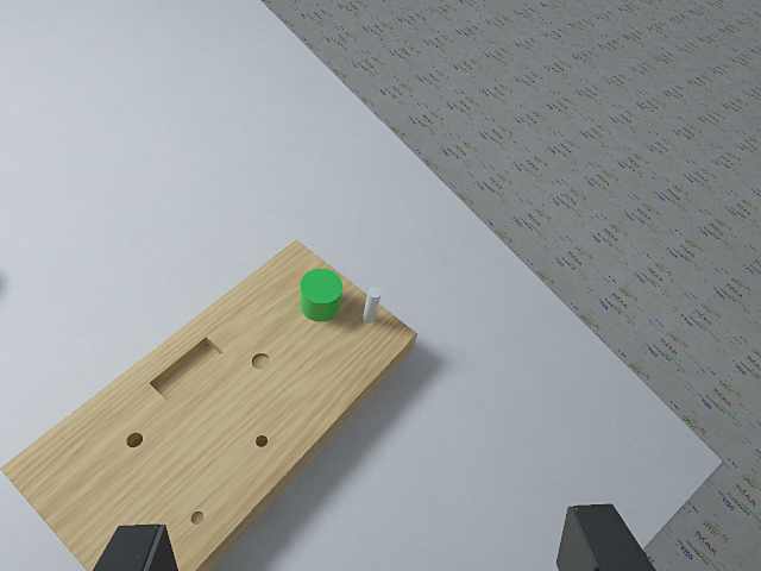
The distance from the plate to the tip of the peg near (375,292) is 28 millimetres.
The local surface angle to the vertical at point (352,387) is 90°.
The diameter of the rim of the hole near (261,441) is 6 millimetres.
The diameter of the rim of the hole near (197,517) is 6 millimetres.
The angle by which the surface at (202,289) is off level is 0°.
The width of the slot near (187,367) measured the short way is 14 millimetres.
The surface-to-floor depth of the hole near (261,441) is 7 millimetres.
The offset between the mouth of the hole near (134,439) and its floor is 9 millimetres.
